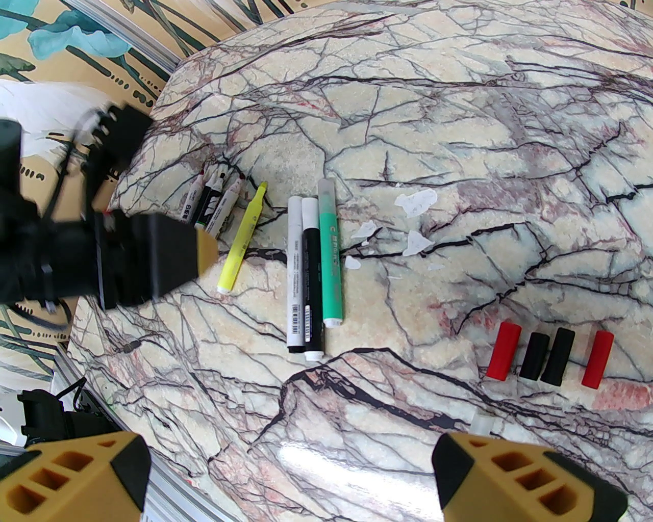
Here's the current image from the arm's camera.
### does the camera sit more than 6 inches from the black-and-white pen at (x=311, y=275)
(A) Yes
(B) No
A

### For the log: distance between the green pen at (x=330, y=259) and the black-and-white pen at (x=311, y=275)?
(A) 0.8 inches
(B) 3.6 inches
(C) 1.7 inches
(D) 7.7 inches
A

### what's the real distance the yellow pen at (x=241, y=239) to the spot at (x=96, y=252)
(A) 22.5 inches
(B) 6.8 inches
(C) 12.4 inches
B

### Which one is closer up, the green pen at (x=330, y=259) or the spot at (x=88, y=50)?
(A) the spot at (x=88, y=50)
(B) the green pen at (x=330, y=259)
B

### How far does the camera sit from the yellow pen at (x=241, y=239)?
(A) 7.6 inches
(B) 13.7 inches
B

